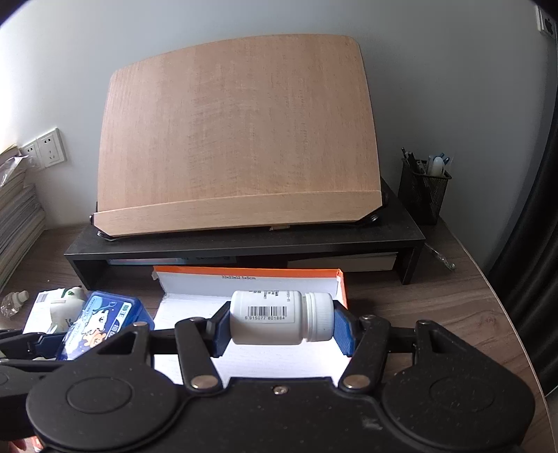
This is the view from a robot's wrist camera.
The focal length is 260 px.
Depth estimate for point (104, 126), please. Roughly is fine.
30 cm

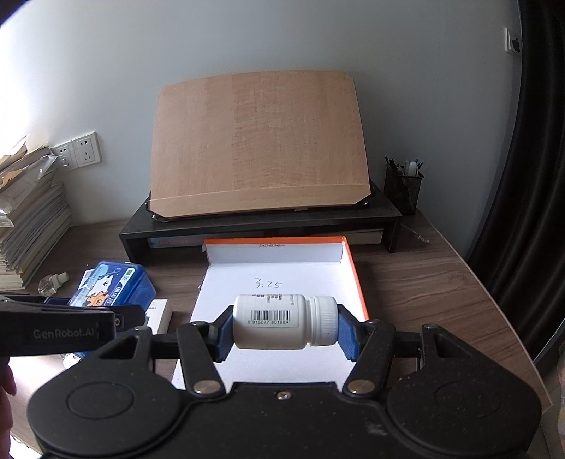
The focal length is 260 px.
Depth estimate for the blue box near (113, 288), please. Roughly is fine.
17 cm

